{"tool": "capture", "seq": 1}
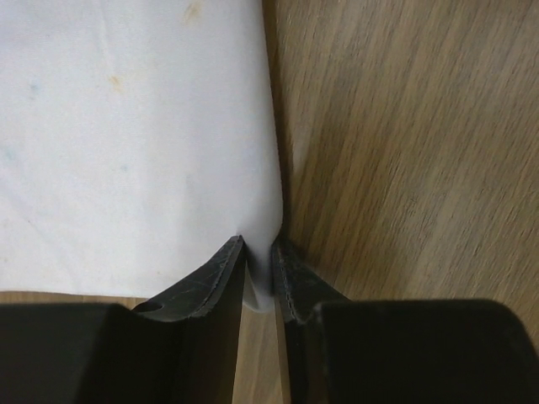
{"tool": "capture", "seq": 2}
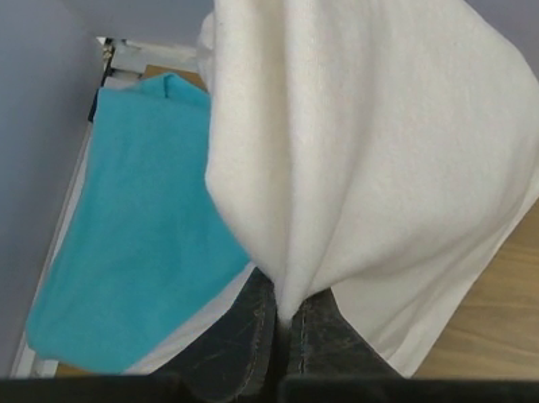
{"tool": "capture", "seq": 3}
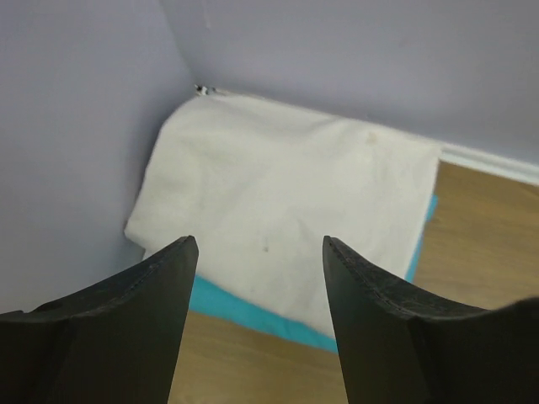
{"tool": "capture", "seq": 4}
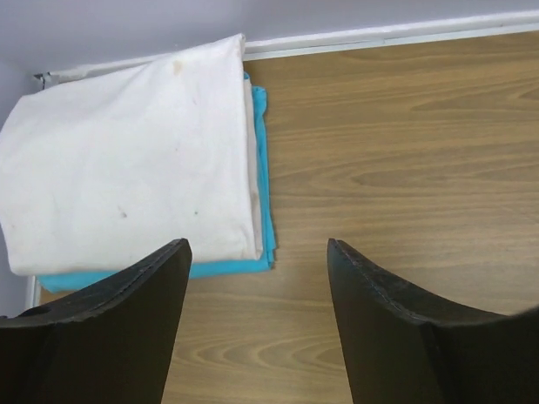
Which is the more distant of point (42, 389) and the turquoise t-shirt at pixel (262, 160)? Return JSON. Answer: {"value": "turquoise t-shirt at pixel (262, 160)"}
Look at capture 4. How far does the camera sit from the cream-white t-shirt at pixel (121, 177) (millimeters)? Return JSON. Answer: {"value_mm": 333}
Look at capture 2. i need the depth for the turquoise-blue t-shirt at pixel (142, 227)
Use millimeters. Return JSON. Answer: {"value_mm": 375}
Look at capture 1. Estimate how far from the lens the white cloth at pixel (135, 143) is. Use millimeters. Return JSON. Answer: {"value_mm": 149}
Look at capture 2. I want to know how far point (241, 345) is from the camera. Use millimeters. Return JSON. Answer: {"value_mm": 89}
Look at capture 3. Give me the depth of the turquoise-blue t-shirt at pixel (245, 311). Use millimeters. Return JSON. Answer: {"value_mm": 321}
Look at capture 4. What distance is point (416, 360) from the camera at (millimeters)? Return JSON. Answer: {"value_mm": 66}
